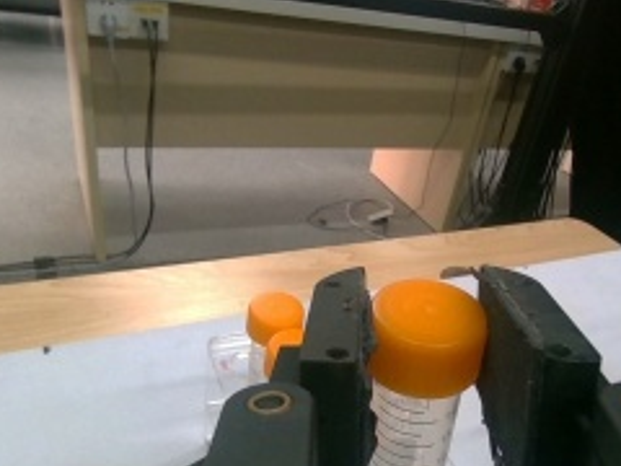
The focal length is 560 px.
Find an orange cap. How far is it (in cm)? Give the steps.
Position in the image: (428, 314)
Opposite edges: (380, 337), (486, 341)
Size in pixels = √((486 − 380)² + (341 − 337)²) = 106 px
True size ≈ 1.9 cm
Depth = focal length × true size / size in pixels = 560 × 1.9 / 106 = 10.0 cm
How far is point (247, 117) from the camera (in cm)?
149.0
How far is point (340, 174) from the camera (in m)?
2.355
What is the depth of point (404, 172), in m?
2.204
